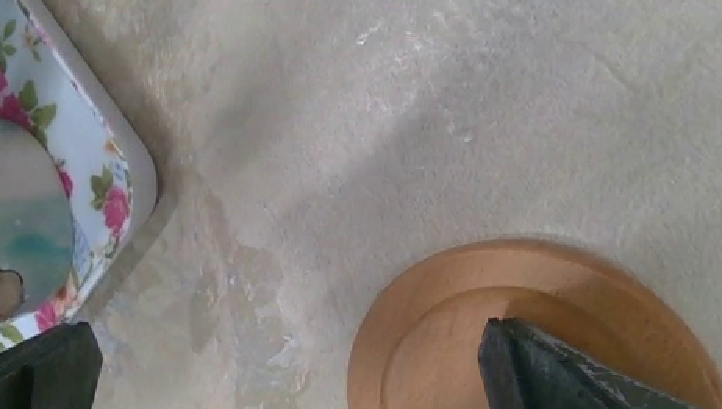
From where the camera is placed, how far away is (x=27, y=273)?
21.6cm

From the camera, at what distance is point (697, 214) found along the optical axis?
0.14 meters

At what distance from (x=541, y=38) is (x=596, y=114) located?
2.0 cm

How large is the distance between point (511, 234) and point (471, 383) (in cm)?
3.7

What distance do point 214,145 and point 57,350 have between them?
0.09 meters

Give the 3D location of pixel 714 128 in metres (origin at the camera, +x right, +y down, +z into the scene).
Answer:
(0.068, -0.015, 0.133)

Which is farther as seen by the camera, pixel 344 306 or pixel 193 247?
pixel 193 247

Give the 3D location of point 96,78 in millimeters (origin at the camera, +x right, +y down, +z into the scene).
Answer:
(-85, -40, 211)

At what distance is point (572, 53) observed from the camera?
144mm

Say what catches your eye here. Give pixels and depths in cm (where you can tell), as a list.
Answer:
- smooth tan round coaster (452, 369): 16.4 cm
- beige tabletop (593, 27): 14.1 cm
- floral rectangular tray (108, 175)

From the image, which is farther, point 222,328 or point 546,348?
point 222,328

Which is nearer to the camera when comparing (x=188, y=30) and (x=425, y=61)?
(x=425, y=61)

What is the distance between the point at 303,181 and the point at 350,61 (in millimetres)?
35

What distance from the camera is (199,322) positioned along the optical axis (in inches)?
8.35

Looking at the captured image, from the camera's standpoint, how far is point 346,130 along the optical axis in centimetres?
17.4

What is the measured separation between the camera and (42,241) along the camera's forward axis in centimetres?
21.9

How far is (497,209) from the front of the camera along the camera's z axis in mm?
157

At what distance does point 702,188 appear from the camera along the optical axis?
0.447 feet
